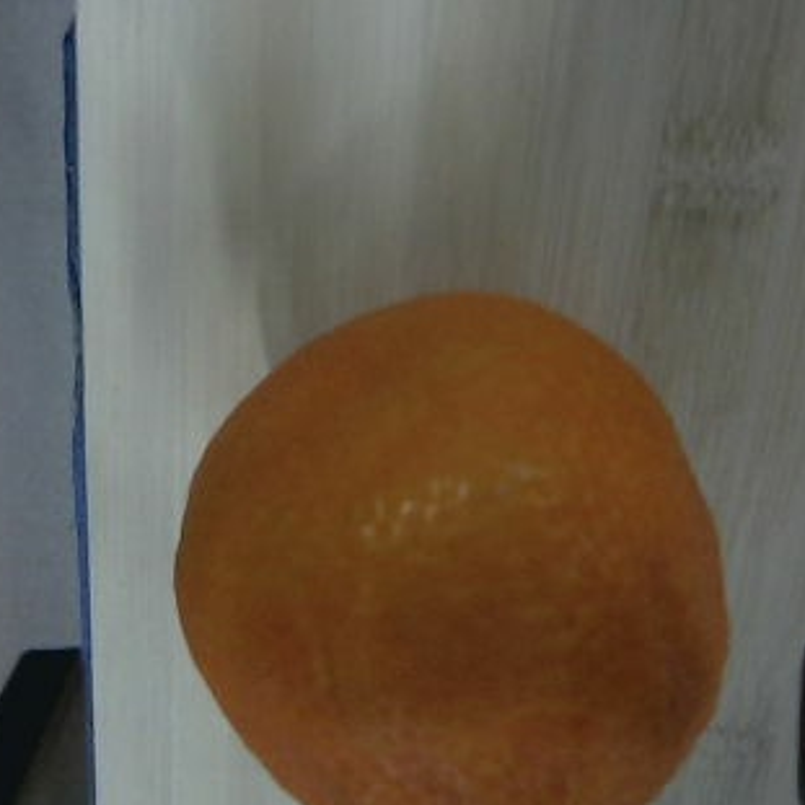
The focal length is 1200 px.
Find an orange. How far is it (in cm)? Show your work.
Pixel: (451, 588)
Endpoints: (280, 368), (647, 801)
Size in pixels = √((647 - 280)² + (801 - 368)²) = 568 px
True size ≈ 7.2 cm
Distance = focal length · true size / size in pixels = 1200 · 7.2 / 568 = 15.2 cm
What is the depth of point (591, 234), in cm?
18.7
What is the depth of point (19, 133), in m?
0.20
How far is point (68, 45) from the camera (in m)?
0.19
